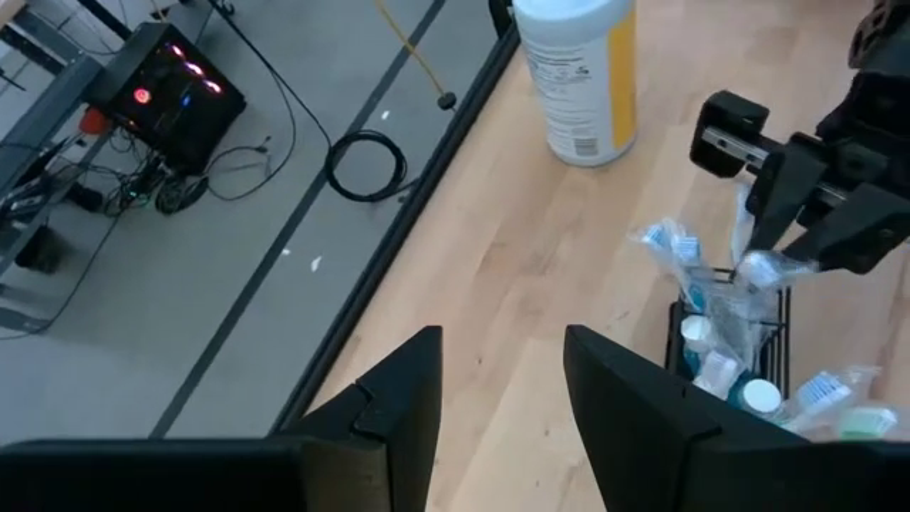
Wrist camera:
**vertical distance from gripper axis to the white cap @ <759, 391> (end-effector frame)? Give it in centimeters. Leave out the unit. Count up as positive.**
-13.6

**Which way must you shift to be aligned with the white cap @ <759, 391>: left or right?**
right

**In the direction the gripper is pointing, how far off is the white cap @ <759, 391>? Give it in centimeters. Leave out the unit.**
16.8

